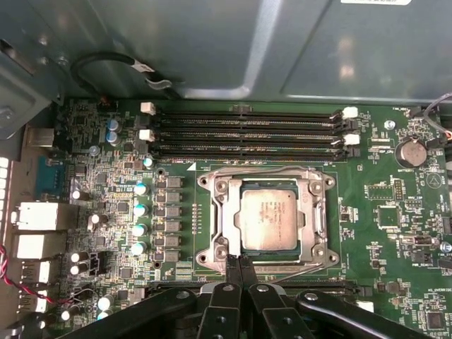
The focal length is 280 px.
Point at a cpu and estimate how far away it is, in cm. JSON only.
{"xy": [268, 219], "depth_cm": 20.0}
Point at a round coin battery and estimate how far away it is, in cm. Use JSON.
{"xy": [407, 151], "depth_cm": 21.4}
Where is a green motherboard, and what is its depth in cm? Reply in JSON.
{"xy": [395, 212], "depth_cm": 21.3}
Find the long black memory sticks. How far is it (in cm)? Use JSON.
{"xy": [247, 130], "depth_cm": 21.4}
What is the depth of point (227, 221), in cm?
20.0
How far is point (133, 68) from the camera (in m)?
0.179
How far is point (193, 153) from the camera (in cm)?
21.1
